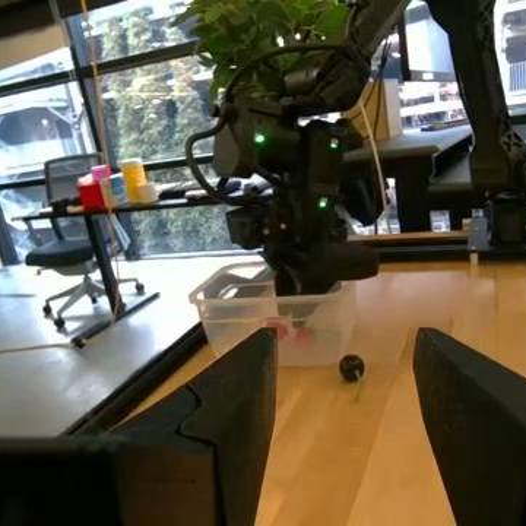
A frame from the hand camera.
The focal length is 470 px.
<question>How far sideways must you move the gripper to be aligned with the box located at (235, 300)? Round it. Use a full sentence.</question>
<answer>The lateral shift required before the jaws line up with the box located at (235, 300) is 8 cm to the left.</answer>
